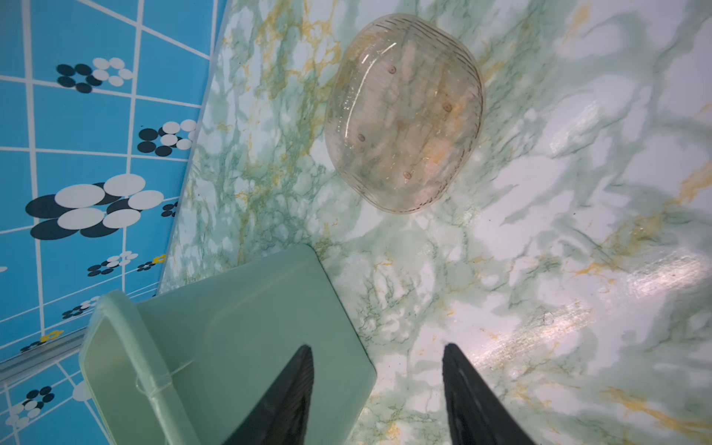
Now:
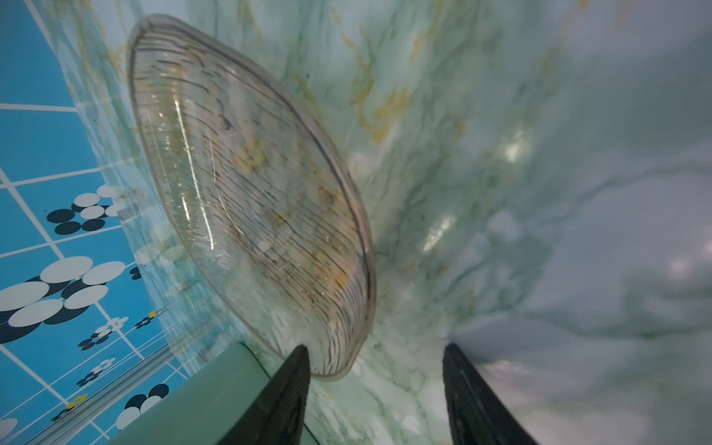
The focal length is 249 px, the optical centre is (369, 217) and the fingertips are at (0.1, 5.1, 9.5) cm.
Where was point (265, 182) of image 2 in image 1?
[405, 104]
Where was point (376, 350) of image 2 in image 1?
[446, 203]
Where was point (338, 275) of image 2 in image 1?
[437, 155]
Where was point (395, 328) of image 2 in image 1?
[464, 182]
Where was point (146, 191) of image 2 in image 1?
[267, 118]
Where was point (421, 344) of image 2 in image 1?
[478, 188]
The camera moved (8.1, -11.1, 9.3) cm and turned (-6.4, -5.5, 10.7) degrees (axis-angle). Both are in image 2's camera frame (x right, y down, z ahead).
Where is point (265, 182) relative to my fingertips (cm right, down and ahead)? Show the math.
In image 1: (405, 104)
Lens distortion: small
With the camera's turn undone = (405, 104) rotated by (6.4, 5.5, -10.7) degrees = (407, 59)
Disparity in x = 407 - 265 = 142 px
Pixels from centre = 407 - 369 = 38 px
Depth = (focal length * move right - pixels from centre * move ahead) / disparity = (249 * 8.1 - 38 * 9.3) / 142 = (2016.9 - 353.4) / 142 = 1663.5 / 142 = 11.7 cm
Right of the camera = (x - centre x) * depth / focal length = (265 - 369) * 11.7 / 249 = -4.9 cm
Down from the camera = (y - centre y) * depth / focal length = (182 - 217) * 11.7 / 249 = -1.6 cm
From the fingertips = (right, down, depth) - fingertips = (-4.9, -1.6, 11.7) - (0.1, 5.1, 9.5) = (-5.0, -6.7, 2.2) cm
Between the fingers? no
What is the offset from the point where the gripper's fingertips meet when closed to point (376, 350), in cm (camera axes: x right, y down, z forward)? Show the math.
In image 1: (446, 203)
Lens distortion: small
With the camera's turn undone = (446, 203) rotated by (6.4, 5.5, -10.7) degrees = (468, 157)
Disparity in y = 157 - 350 = -193 px
Pixels from centre = 157 - 217 = -60 px
Depth = (focal length * move down - pixels from centre * move ahead) / disparity = (249 * (-11.1) - (-60) * 9.3) / (-193) = (-2763.9 - (-558)) / (-193) = -2205.9 / (-193) = 11.4 cm
Right of the camera: about 0.3 cm
Down from the camera: about 5.7 cm
From the fingertips = (right, down, depth) - fingertips = (0.3, 5.7, 11.4) - (0.1, 5.1, 9.5) = (0.2, 0.6, 1.9) cm
Between the fingers? maybe
